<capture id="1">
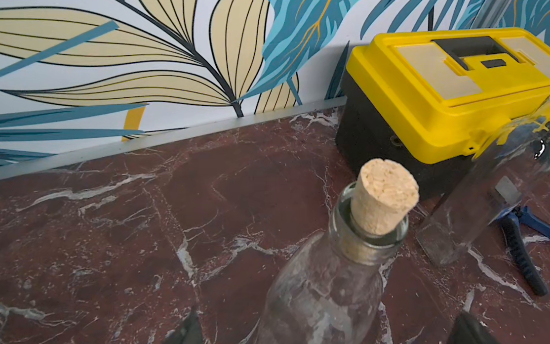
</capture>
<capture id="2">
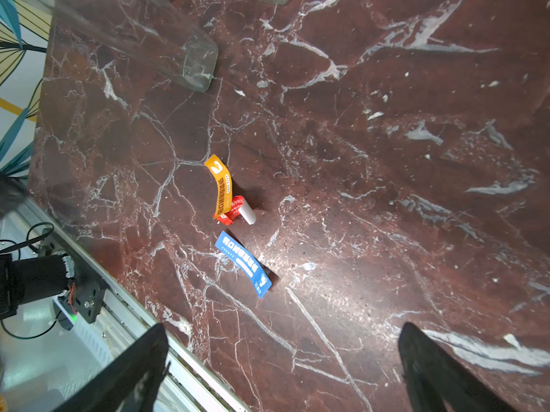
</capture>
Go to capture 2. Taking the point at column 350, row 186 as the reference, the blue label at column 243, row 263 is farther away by 53 mm.
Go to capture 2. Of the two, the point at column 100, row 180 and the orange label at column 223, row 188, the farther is the point at column 100, row 180.
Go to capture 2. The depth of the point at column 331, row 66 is 209 mm.
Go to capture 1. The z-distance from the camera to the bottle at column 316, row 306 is 166 mm.
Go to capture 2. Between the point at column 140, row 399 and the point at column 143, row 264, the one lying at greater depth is the point at column 143, row 264.
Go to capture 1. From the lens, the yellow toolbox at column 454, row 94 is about 335 mm away.
